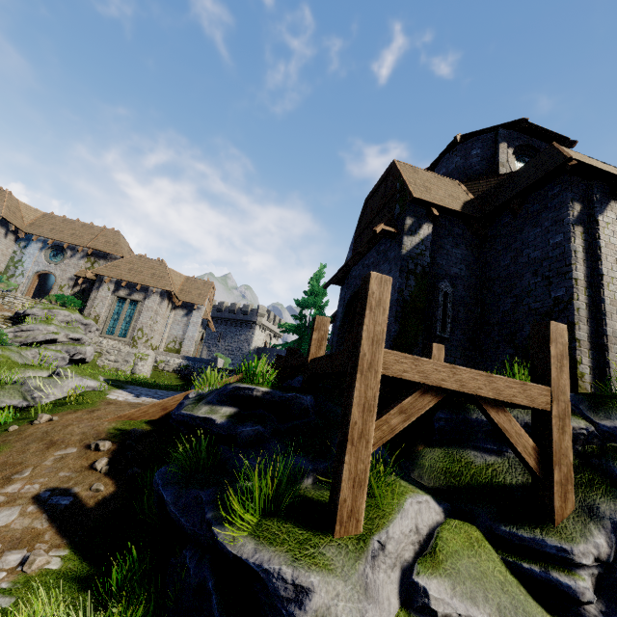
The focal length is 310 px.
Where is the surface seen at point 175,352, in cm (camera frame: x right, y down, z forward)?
(-1294, 428, 3012)

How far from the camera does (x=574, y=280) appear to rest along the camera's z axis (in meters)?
7.37

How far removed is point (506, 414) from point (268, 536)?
3564mm

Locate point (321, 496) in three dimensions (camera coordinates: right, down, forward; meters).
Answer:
(0.17, 2.53, 4.14)

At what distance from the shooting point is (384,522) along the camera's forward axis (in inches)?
145

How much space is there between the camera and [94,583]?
4266 mm

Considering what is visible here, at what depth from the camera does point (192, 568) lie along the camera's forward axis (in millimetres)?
3895

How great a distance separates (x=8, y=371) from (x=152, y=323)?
1719 cm

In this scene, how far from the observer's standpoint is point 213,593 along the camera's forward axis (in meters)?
3.45

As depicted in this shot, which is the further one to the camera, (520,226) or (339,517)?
(520,226)

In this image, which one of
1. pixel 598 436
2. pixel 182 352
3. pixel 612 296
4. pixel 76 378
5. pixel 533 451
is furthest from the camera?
pixel 182 352

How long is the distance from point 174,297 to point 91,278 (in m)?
8.27

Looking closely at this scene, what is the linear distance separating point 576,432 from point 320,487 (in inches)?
168

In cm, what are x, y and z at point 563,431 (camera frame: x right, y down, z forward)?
(364, 176, 441)

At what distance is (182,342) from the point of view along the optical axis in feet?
100.0

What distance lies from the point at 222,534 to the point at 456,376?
3548 millimetres

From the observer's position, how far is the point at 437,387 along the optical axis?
4242 mm

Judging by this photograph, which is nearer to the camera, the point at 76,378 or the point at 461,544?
the point at 461,544

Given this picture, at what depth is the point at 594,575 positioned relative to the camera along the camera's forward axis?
3752 millimetres

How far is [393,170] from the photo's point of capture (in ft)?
40.7

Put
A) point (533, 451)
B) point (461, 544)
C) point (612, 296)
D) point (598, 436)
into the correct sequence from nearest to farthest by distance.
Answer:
1. point (461, 544)
2. point (533, 451)
3. point (598, 436)
4. point (612, 296)

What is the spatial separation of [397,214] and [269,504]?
974 cm
